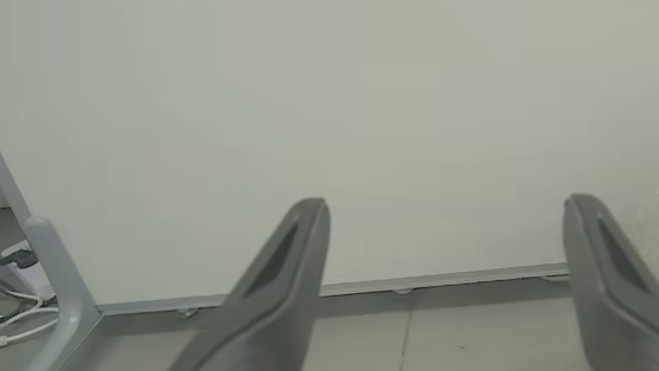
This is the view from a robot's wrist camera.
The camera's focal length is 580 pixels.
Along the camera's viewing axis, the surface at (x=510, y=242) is 78.7 centimetres out.
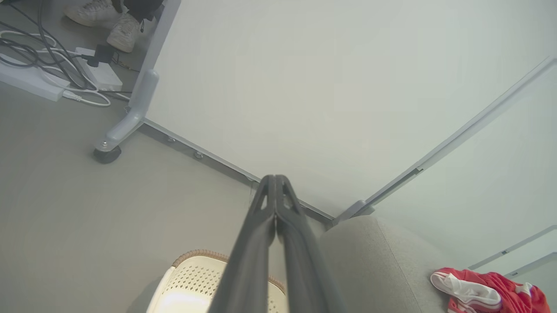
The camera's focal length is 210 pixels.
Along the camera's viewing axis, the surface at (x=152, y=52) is 57.9 centimetres out.
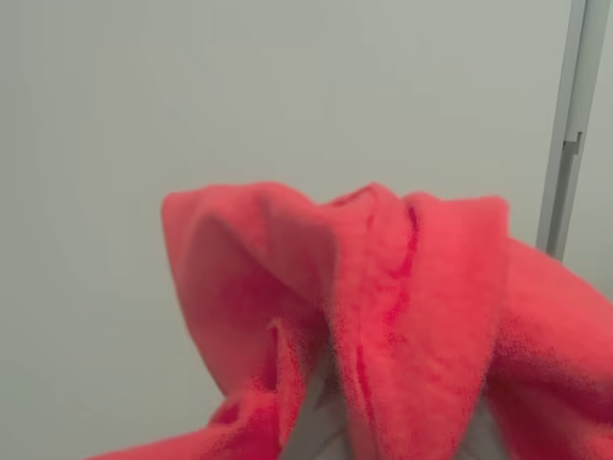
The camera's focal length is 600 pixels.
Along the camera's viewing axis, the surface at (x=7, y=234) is 62.9 centimetres out.
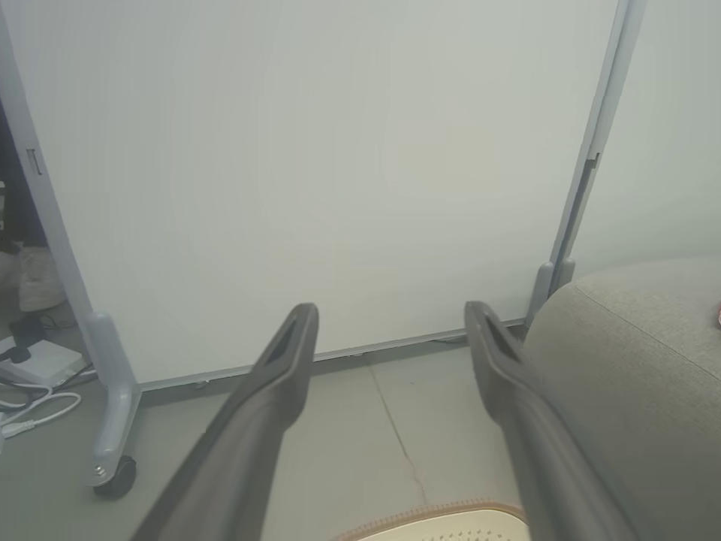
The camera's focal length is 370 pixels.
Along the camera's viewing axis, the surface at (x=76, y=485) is 61.7 centimetres out.
